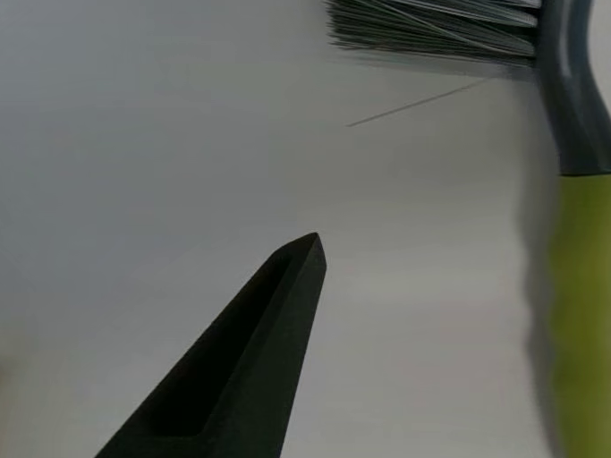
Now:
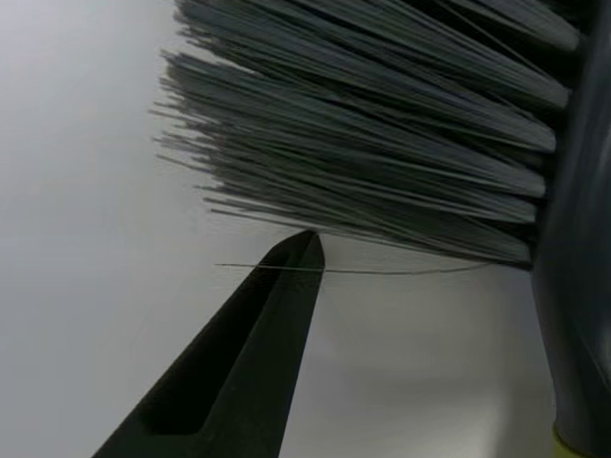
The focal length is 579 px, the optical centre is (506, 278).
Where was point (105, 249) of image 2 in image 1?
[242, 98]
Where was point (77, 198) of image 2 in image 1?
[220, 63]
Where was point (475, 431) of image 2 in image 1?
[505, 203]
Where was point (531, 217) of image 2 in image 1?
[532, 26]
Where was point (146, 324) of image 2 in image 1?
[275, 148]
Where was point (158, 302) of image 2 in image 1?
[282, 132]
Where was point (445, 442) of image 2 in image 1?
[486, 213]
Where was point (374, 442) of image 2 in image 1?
[437, 217]
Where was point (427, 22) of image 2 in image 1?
out of view
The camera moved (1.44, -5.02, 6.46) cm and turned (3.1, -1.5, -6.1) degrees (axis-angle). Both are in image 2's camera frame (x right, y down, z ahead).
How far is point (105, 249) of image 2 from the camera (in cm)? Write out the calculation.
Same point in image 1: (242, 98)
Lens distortion: small
With the camera's turn undone = (242, 98) rotated by (-3.1, 1.5, 6.1) degrees = (282, 108)
Parallax in x = 282 - 105 = 177 px
Pixels from centre = 282 - 506 = -224 px
Depth = (focal length * move right - pixels from centre * move ahead) / parallax = (579 * 1.44 - (-224) * 6.46) / 177 = (833.76 - (-1447.04)) / 177 = 2280.8 / 177 = 12.9 cm
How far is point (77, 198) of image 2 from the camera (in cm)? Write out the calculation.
Same point in image 1: (220, 63)
Lens distortion: small
With the camera's turn undone = (220, 63) rotated by (-3.1, 1.5, 6.1) degrees = (266, 73)
Parallax in x = 266 - 77 = 189 px
Pixels from centre = 266 - 506 = -240 px
Depth = (focal length * move right - pixels from centre * move ahead) / parallax = (579 * 1.44 - (-240) * 6.46) / 189 = (833.76 - (-1550.4)) / 189 = 2384.16 / 189 = 12.6 cm
